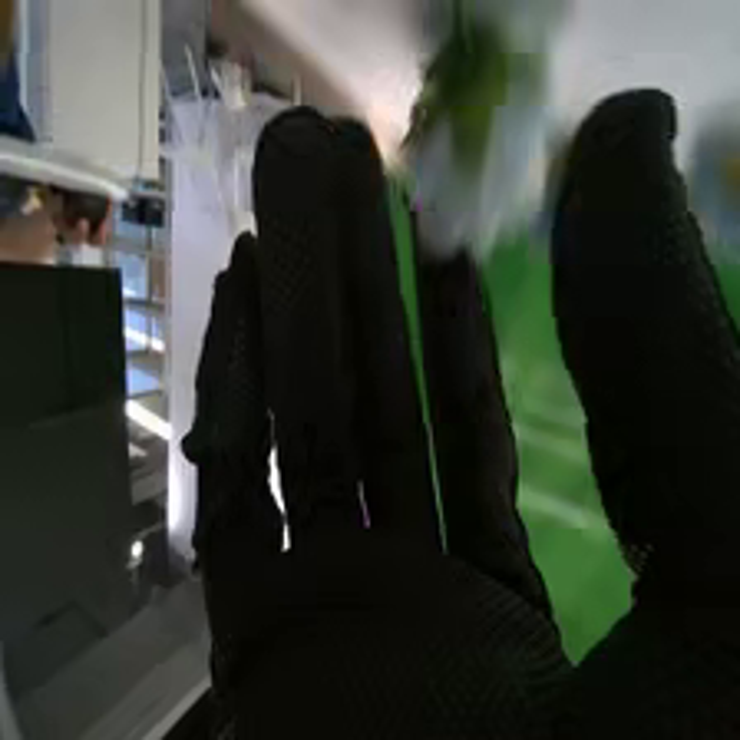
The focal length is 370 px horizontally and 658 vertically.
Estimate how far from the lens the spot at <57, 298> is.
The spot at <57, 298> sits about 71 centimeters away.
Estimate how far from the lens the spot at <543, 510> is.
The spot at <543, 510> sits about 120 centimeters away.
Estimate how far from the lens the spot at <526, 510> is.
The spot at <526, 510> sits about 123 centimeters away.
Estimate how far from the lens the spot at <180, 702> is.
The spot at <180, 702> sits about 256 centimeters away.
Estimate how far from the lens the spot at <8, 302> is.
The spot at <8, 302> sits about 64 centimeters away.
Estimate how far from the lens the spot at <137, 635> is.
The spot at <137, 635> sits about 297 centimeters away.
